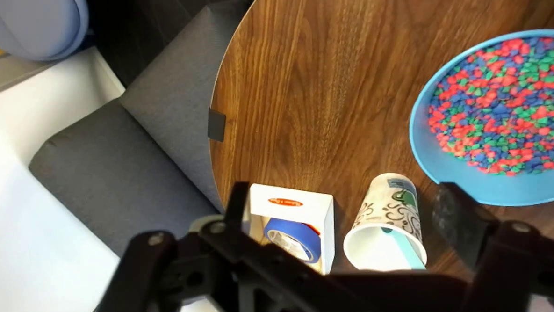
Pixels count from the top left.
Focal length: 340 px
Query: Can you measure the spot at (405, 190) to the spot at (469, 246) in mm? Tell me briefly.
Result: Estimated: 299 millimetres.
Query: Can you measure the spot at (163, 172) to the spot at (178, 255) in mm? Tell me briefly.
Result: Estimated: 1481 millimetres.
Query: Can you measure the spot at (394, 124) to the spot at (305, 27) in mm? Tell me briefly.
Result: Estimated: 156 millimetres.
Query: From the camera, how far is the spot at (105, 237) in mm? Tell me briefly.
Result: About 1457 millimetres from the camera.
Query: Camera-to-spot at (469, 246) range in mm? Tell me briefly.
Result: Roughly 132 millimetres from the viewpoint.
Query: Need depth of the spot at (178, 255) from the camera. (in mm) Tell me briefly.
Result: It's about 110 millimetres away.
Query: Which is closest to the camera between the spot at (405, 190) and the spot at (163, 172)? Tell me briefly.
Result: The nearer one is the spot at (405, 190).
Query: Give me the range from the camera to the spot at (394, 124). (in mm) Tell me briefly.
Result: Estimated at 414 millimetres.
